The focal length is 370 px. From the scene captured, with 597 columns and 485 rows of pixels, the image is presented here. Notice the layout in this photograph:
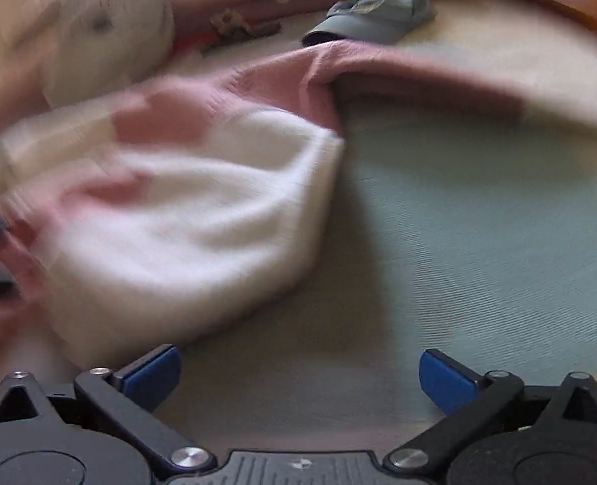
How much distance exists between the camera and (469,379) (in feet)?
0.303

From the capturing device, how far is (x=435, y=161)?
267 millimetres

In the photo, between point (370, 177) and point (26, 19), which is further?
point (26, 19)

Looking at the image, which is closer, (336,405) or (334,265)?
(336,405)

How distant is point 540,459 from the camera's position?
4.8 centimetres

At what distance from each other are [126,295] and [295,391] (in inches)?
3.91

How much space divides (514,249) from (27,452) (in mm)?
236

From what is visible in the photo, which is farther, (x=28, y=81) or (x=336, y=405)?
(x=28, y=81)

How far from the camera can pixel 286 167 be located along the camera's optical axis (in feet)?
0.853

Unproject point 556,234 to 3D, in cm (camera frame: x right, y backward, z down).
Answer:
(16.2, -19.5, -0.8)

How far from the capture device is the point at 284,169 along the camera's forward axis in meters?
0.260

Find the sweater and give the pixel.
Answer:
(194, 221)

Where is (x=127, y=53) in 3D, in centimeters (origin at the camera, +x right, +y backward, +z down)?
(-32.0, -58.5, -35.9)

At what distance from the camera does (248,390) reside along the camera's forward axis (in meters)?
0.177

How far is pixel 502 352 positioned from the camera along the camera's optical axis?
0.159m

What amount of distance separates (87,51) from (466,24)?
73.2 cm

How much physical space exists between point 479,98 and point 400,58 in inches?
2.99

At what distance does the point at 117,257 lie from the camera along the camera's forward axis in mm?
196
